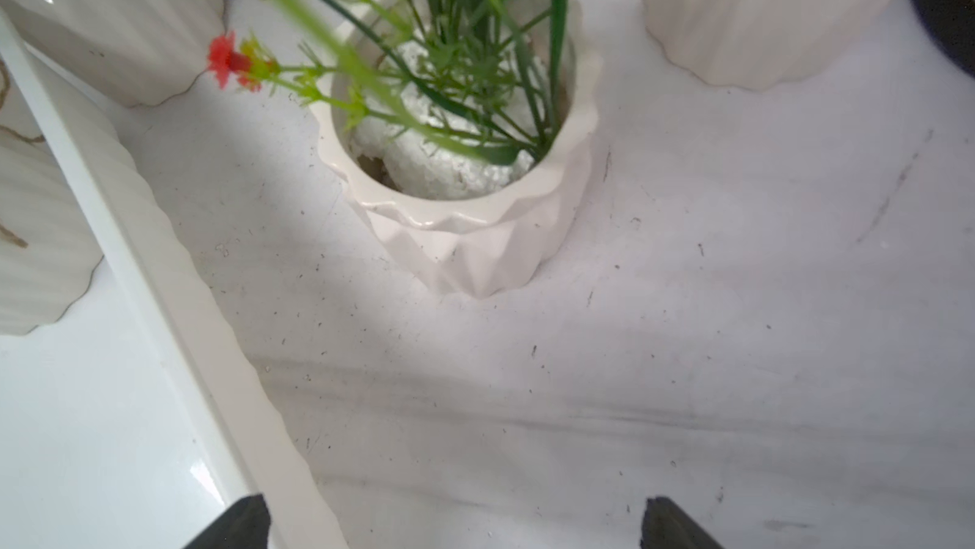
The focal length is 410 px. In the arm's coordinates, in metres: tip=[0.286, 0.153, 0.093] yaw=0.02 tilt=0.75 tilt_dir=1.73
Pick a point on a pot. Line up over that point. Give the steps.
Pot: at (475, 245)
Spot straight below the gripper: (477, 472)
Gap right in the image ≈ 0.003 m
Gap up in the image ≈ 0.066 m
Image right, in the arm's axes = (cos(yaw), sin(yaw)) = (cos(0.02), sin(0.02)) = (1.000, 0.020)
Image up, in the arm's axes = (-sin(yaw), cos(yaw)) = (-0.020, 1.000)
Move = gap right × image right + gap up × image up = 0.003 × (1.000, 0.020) + 0.066 × (-0.020, 1.000) = (0.002, 0.066) m
New position = tip + move = (0.286, 0.153) + (0.002, 0.066) = (0.288, 0.219) m
Length of the move = √(0.002² + 0.066²) = 0.066 m
Lined up before moving (within 0.02 m)? 0.066 ≥ 0.02, so no
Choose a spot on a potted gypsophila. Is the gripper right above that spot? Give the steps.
Potted gypsophila: at (478, 158)
Spot straight below the gripper: (477, 472)
Gap right in the image ≈ 0.006 m
Gap up in the image ≈ 0.088 m
Image right, in the arm's axes = (cos(yaw), sin(yaw)) = (cos(0.02), sin(0.02)) = (1.000, 0.020)
Image up, in the arm's axes = (-sin(yaw), cos(yaw)) = (-0.020, 1.000)
Move = gap right × image right + gap up × image up = 0.006 × (1.000, 0.020) + 0.088 × (-0.020, 1.000) = (0.004, 0.088) m
New position = tip + move = (0.286, 0.153) + (0.004, 0.088) = (0.290, 0.241) m
Length of the move = √(0.004² + 0.088²) = 0.088 m
Lined up (within 0.02 m)? 0.088 ≥ 0.02, so no
